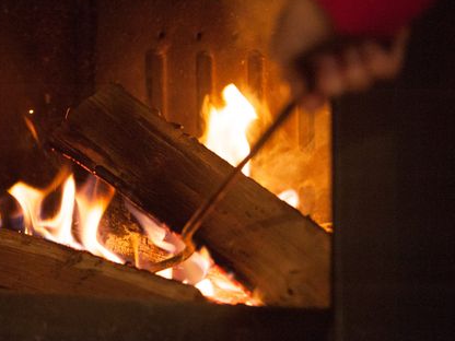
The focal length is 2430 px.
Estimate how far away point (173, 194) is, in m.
2.388
